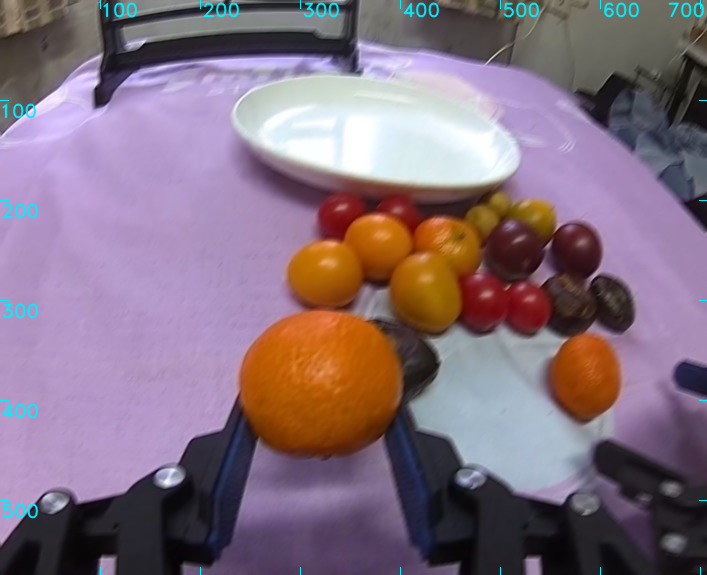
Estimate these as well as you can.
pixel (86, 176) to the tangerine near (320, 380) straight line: 30.3 centimeters
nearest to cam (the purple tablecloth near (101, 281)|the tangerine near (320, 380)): the tangerine
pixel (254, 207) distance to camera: 25.9 centimeters
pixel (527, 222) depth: 25.6 centimeters
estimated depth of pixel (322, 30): 97.3 centimeters
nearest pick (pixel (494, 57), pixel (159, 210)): pixel (159, 210)
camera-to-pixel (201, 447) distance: 8.5 centimeters
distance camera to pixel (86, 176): 26.6 centimeters
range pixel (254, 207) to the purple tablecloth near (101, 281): 11.4 centimeters
